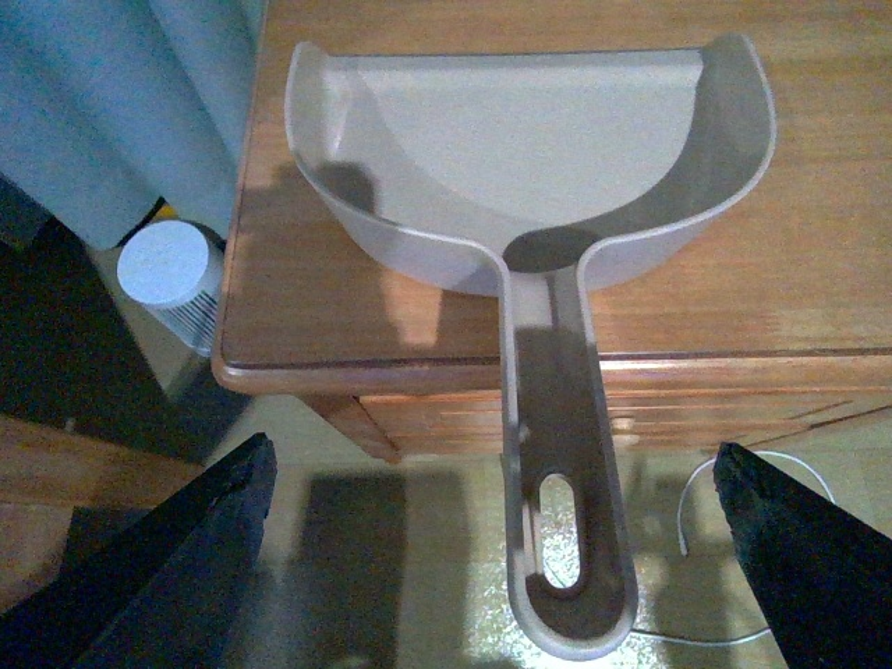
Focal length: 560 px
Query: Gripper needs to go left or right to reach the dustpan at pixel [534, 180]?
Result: right
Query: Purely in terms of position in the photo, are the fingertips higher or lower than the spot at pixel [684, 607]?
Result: higher
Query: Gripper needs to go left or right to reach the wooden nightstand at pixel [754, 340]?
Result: right
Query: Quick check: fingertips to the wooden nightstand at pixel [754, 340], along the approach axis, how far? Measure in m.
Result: 0.146
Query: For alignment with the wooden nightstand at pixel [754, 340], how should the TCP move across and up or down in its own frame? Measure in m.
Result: right by 0.136 and down by 0.059
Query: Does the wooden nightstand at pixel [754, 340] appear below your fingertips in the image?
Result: no
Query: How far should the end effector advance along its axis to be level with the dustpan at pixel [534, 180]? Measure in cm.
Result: 21.6
